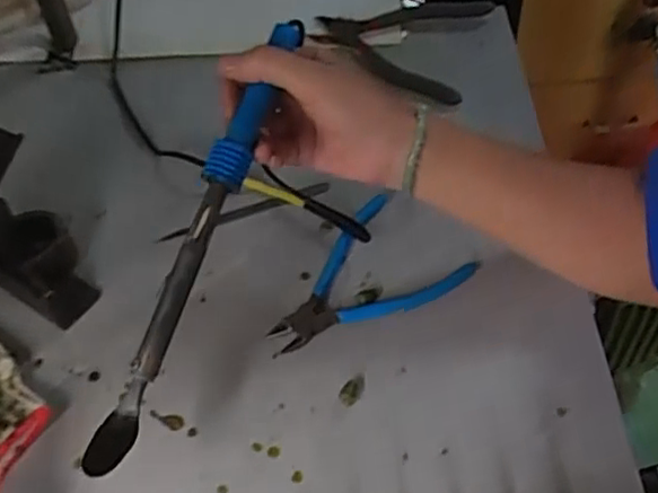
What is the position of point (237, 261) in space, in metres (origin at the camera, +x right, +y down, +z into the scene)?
(-0.071, 0.011, 0.541)

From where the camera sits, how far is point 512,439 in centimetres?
43.1

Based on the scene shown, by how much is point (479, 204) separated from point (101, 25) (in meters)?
0.542

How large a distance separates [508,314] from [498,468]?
0.364 ft

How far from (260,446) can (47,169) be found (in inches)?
11.46

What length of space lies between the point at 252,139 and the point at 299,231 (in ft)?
0.452

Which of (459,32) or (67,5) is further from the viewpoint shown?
(67,5)

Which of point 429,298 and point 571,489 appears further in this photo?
point 429,298

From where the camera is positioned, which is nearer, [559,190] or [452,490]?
[452,490]

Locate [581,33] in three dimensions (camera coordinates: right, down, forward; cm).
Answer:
(30.3, -25.5, 83.7)

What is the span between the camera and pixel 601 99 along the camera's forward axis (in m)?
0.907

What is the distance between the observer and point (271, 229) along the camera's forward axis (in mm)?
557

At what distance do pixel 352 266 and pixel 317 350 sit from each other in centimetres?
7.3

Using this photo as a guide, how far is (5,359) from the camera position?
492mm

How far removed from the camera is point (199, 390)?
473 mm

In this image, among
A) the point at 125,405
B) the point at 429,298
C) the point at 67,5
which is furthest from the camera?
the point at 67,5

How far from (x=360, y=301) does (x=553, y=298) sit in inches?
5.33

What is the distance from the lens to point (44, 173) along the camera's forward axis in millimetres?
563

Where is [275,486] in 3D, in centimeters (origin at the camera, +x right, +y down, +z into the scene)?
(-3.3, 14.8, 43.1)

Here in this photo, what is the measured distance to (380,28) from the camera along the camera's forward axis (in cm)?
68.9

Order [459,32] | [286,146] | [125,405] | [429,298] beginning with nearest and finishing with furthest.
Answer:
[125,405]
[286,146]
[429,298]
[459,32]

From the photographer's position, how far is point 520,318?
1.588 feet

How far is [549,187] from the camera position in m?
0.500
